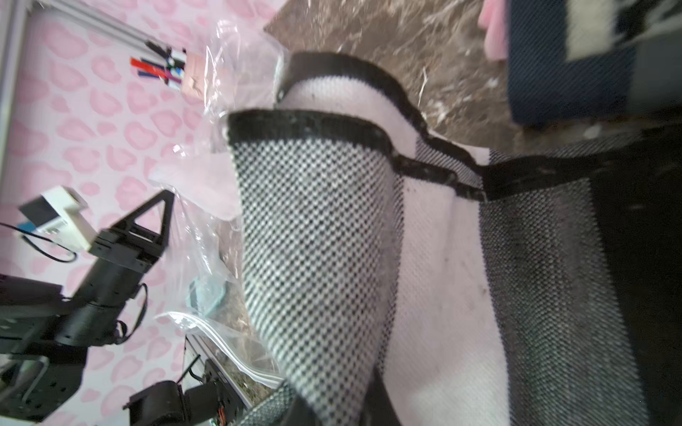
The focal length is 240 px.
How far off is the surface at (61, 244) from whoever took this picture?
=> 29.2 centimetres
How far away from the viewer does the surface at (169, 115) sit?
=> 70.5 centimetres
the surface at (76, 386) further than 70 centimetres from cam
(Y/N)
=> N
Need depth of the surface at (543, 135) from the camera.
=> 17.0 centimetres
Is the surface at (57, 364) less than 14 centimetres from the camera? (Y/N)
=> N
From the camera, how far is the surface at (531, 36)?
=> 13.7 centimetres
